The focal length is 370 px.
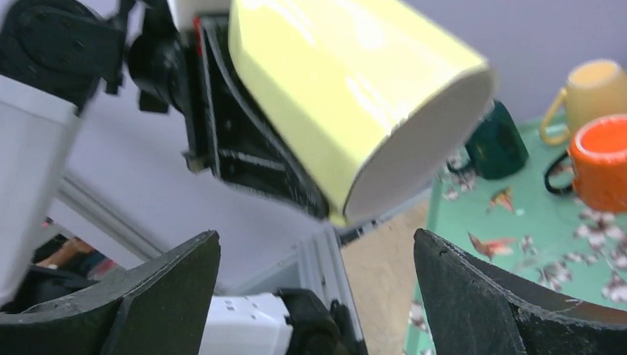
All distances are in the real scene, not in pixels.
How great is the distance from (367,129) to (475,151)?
1.622 feet

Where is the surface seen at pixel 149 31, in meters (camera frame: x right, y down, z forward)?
(-0.123, -0.109, 0.281)

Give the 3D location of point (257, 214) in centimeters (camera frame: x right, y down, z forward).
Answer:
(-10.7, 7.2, 70.9)

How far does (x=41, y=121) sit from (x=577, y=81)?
0.587 metres

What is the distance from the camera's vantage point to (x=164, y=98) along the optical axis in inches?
10.73

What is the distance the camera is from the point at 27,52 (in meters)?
0.238

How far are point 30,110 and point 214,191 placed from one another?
0.430m

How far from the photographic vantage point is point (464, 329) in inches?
3.98

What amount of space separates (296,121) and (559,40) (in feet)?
2.092

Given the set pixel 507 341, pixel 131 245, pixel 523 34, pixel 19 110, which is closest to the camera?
pixel 507 341

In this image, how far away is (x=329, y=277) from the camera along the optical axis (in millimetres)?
642

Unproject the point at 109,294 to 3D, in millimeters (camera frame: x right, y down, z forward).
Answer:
(-47, 27, 84)

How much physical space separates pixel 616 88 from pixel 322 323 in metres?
0.463

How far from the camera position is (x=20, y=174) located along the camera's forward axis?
263 millimetres

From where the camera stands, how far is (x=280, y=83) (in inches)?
6.11

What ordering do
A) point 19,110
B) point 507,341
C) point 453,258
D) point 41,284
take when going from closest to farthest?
point 507,341 < point 453,258 < point 19,110 < point 41,284

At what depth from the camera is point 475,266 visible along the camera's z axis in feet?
0.343

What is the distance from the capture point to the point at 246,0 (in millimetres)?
166

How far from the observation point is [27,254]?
0.934 feet

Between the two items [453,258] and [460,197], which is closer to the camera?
[453,258]

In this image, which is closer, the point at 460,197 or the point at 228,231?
the point at 460,197

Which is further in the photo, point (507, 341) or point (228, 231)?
point (228, 231)

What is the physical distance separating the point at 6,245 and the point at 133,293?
0.266 m
